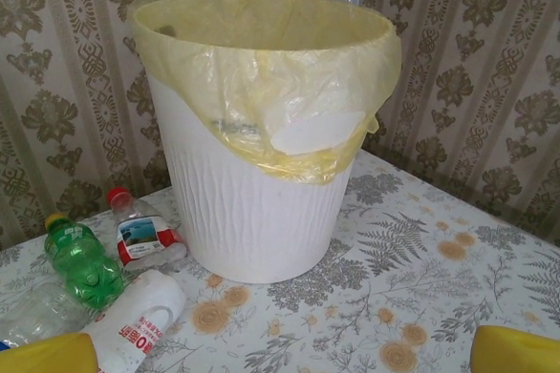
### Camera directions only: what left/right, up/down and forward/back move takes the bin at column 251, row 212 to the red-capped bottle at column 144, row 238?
14.7cm to the left, 3.5cm down, 9.4cm forward

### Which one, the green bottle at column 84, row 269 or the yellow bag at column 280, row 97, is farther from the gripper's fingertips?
The green bottle

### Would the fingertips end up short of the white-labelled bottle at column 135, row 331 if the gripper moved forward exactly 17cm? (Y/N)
Y

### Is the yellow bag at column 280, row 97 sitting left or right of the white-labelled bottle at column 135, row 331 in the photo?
Right

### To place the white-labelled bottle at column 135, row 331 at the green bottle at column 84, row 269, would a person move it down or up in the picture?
Up

